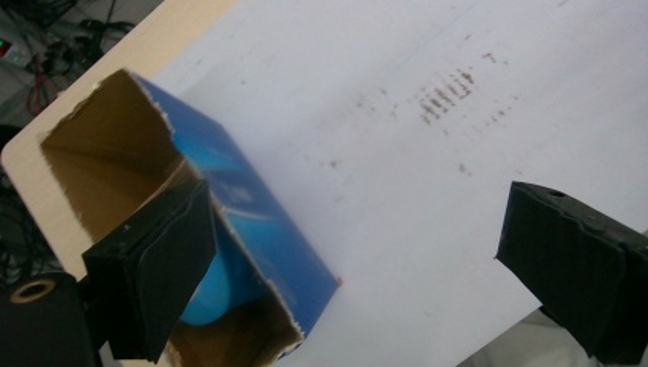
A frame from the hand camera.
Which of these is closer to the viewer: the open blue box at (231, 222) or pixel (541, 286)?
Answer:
Closer: pixel (541, 286)
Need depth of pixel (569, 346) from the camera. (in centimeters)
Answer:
Depth: 45.0 centimeters.
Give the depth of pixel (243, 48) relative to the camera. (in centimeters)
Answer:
It's about 41.4 centimeters away.
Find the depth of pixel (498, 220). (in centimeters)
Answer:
About 35.4 centimeters.
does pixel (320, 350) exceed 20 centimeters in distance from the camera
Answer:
yes
